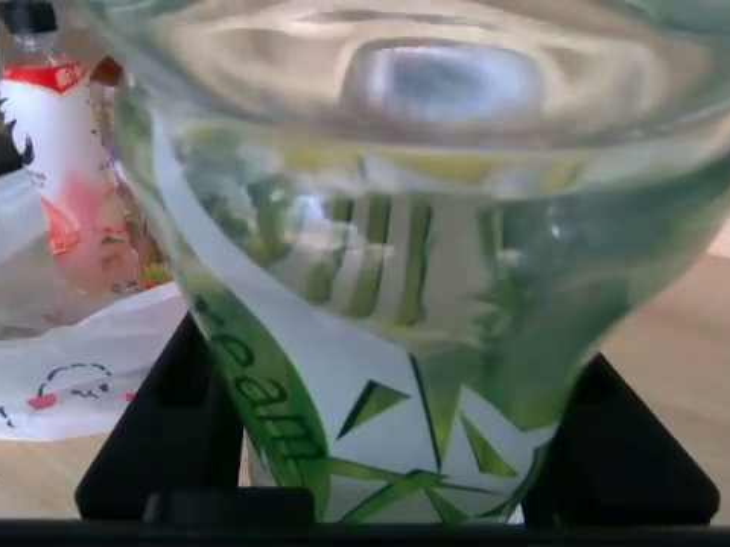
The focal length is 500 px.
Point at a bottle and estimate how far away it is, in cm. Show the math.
Position in the image: (47, 108)
Endpoints: (23, 159), (101, 139)
Apparent size = √((101 − 23)² + (159 − 139)²) = 81 px
Real size ≈ 5.2 cm
Depth = focal length × real size / apparent size = 500 × 5.2 / 81 = 32.1 cm
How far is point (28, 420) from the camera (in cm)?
25.9
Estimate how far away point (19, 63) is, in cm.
30.8
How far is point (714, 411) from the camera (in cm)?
31.7
